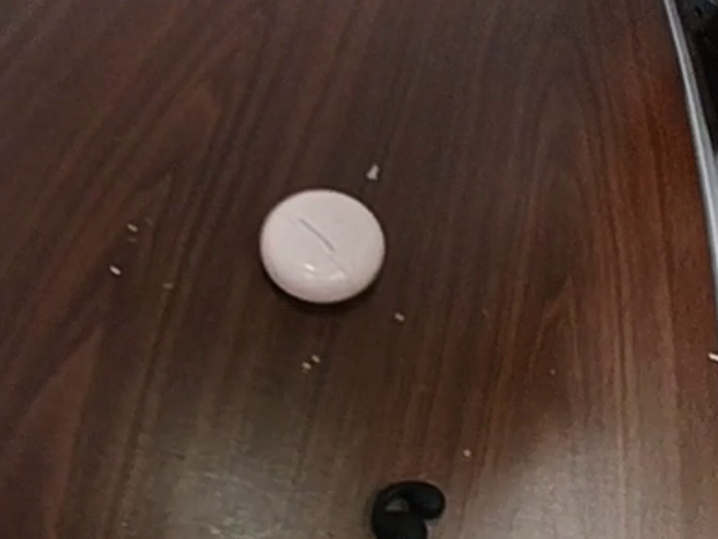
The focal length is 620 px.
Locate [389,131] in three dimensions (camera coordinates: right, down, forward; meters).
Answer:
(0.015, -0.069, 0.306)

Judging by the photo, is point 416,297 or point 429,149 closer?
point 416,297

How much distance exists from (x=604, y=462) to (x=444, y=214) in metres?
0.130

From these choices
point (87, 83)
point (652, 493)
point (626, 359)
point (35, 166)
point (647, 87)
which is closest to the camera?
point (652, 493)

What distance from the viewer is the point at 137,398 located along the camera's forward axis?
0.712 ft

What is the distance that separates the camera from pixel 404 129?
308 mm

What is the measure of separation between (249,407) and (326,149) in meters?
0.132

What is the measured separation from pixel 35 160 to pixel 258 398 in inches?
6.52

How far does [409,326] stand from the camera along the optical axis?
0.247 meters

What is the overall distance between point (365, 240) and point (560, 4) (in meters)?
0.279

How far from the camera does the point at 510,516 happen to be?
0.684 ft

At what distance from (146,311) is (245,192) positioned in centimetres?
7.2

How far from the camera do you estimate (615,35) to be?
39.3 centimetres

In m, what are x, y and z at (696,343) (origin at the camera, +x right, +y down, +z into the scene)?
(0.158, 0.032, 0.260)

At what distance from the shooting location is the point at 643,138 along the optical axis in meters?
0.334

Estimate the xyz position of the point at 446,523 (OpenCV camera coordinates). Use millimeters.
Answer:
(31, 90, 205)

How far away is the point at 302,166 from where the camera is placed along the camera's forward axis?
0.939 feet

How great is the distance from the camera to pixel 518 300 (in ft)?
0.853

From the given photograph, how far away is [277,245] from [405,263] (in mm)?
58

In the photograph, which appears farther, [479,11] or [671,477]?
[479,11]

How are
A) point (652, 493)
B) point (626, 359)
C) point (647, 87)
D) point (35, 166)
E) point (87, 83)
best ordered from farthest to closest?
point (647, 87) → point (87, 83) → point (35, 166) → point (626, 359) → point (652, 493)

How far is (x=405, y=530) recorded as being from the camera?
0.646 ft

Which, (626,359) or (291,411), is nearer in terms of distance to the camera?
(291,411)
